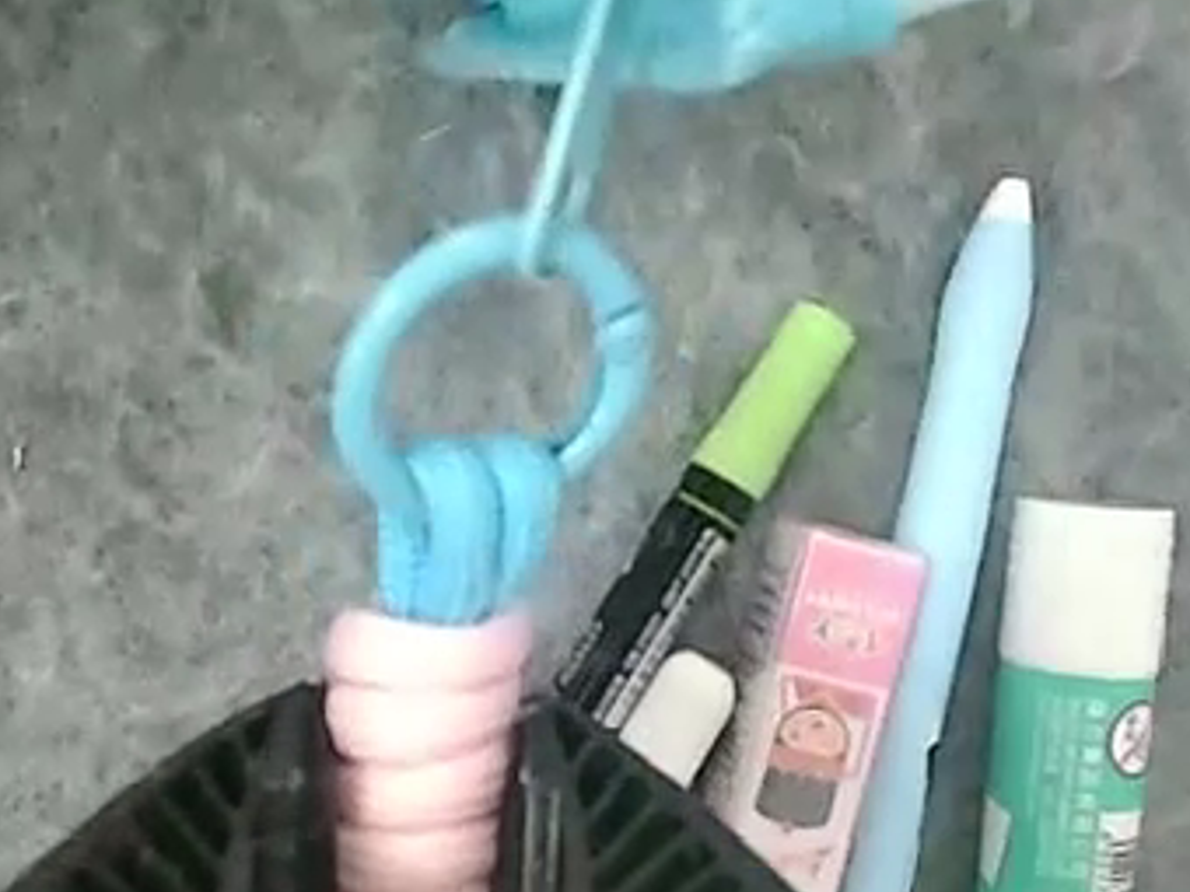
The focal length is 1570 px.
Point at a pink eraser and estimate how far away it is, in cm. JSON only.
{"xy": [834, 606], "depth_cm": 19.4}
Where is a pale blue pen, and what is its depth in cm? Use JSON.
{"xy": [992, 285], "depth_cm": 20.5}
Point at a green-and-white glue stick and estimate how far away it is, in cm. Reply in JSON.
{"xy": [1086, 589], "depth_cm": 20.1}
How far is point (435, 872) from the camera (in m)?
0.131
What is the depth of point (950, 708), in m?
0.215
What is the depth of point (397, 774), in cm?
13.1
